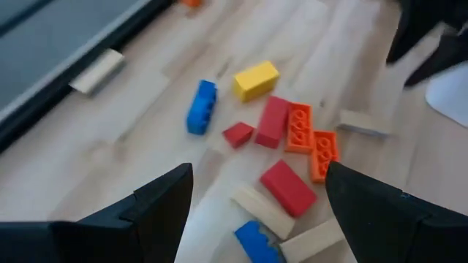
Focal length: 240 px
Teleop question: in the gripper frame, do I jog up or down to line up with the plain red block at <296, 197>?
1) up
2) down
2) down

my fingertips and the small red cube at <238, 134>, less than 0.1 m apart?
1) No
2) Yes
1) No

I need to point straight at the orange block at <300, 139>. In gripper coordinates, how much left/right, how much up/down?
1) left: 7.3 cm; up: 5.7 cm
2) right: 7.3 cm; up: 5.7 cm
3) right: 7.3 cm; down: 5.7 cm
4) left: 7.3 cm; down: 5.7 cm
3) right: 7.3 cm; down: 5.7 cm

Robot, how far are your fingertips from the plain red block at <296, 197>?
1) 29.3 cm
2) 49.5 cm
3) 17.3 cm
3) 17.3 cm

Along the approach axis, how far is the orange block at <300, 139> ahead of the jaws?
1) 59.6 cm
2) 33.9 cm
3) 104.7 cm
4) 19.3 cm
4) 19.3 cm

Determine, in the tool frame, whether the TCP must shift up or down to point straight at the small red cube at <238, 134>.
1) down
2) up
1) down

